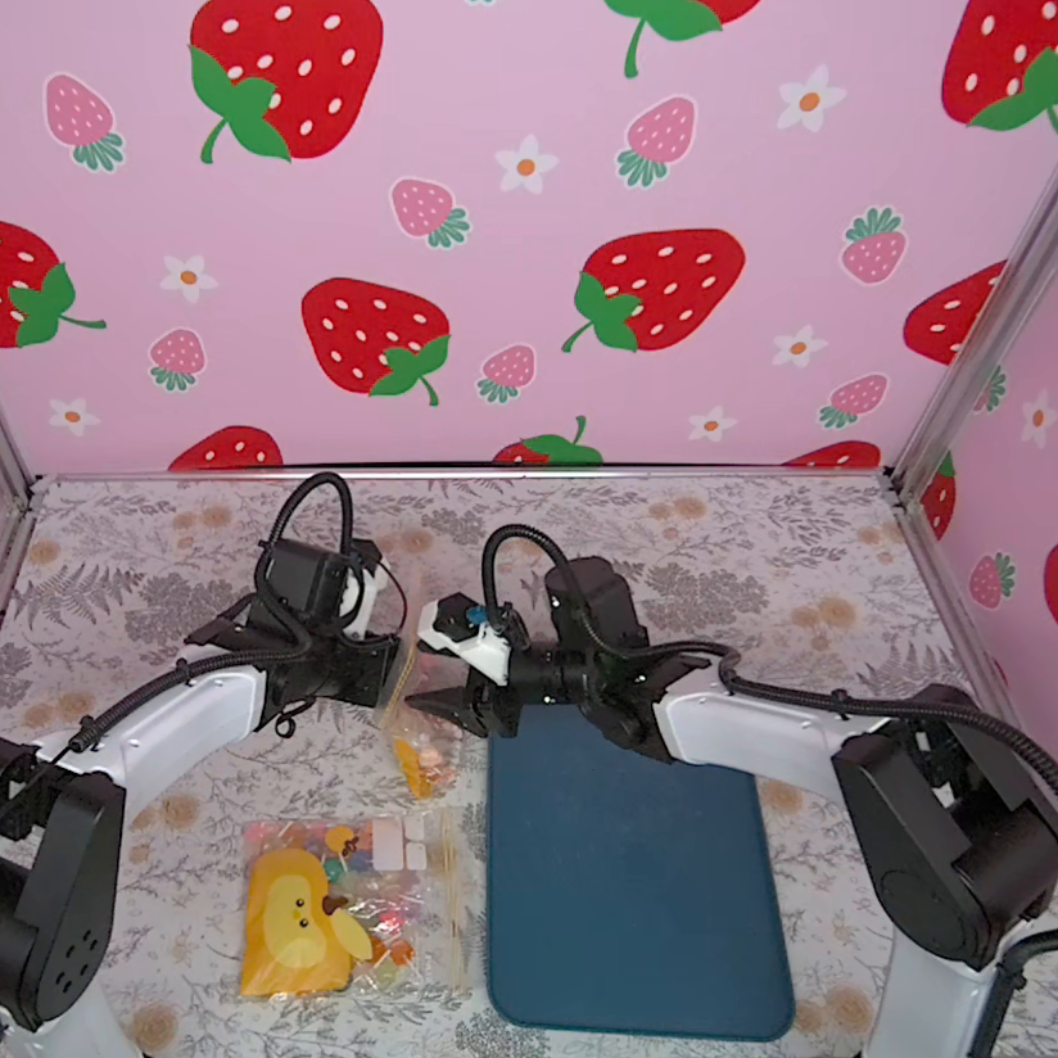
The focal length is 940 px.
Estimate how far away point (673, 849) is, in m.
0.91
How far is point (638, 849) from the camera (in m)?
0.91
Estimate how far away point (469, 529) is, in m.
1.20
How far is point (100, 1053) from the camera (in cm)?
60.3
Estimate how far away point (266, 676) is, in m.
0.66
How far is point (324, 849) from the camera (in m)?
0.91
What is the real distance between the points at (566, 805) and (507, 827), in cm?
6.4
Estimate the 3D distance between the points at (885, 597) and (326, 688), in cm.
72.1
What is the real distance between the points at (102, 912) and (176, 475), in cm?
85.6
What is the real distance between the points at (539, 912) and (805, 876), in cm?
26.3
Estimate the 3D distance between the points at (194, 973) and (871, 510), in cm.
98.0
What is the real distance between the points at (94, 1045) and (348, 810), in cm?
39.2
